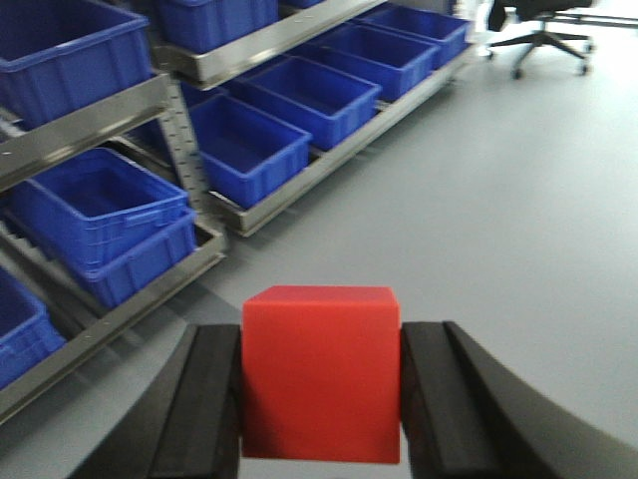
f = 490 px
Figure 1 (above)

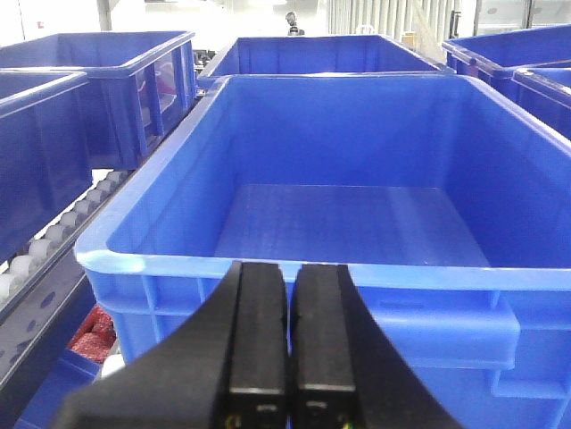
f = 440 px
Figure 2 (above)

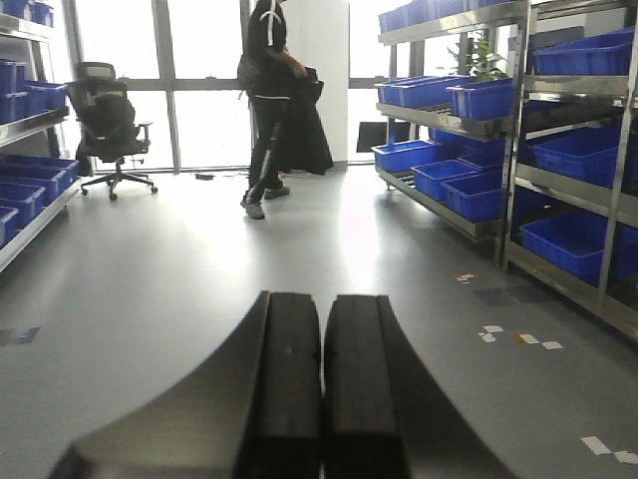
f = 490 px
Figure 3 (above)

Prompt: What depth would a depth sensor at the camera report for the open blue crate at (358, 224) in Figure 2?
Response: roughly 1.8ft

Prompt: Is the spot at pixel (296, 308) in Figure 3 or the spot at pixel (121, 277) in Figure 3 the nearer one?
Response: the spot at pixel (296, 308) in Figure 3

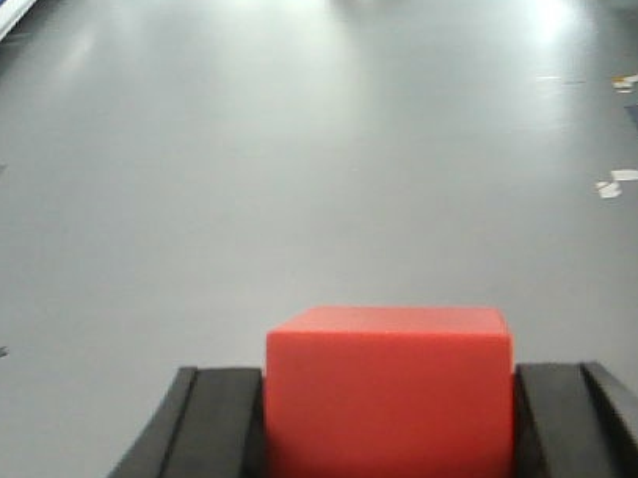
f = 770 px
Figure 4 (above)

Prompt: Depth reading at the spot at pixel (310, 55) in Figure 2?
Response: roughly 3.3ft

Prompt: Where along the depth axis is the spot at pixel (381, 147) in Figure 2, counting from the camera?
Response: roughly 2.0ft

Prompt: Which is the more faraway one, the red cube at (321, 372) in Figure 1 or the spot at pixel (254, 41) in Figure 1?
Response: the spot at pixel (254, 41) in Figure 1

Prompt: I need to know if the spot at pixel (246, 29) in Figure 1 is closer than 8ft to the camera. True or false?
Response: true

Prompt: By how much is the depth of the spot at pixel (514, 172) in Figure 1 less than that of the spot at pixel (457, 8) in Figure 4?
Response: 2.6ft

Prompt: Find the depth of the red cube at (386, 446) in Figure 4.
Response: roughly 0.3ft

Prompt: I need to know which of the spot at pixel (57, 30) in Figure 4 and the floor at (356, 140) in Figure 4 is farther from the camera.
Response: the spot at pixel (57, 30) in Figure 4

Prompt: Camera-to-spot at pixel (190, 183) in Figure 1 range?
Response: roughly 5.5ft

